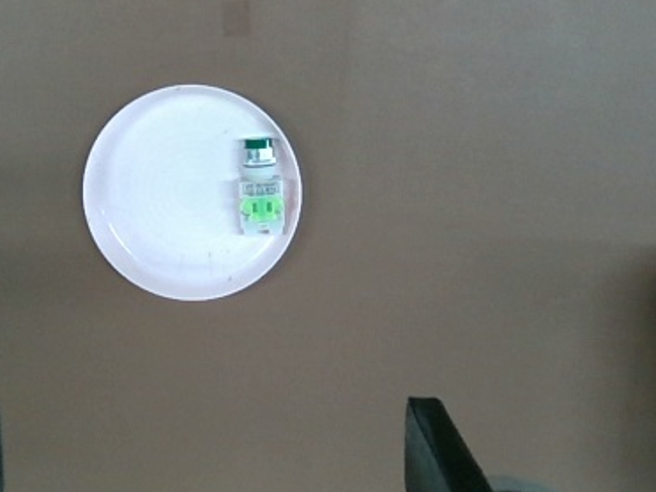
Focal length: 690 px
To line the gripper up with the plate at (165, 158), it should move 6.5 centimeters to the left and 2.2 centimeters up.
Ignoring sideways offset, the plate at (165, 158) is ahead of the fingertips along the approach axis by 43.3 centimeters.
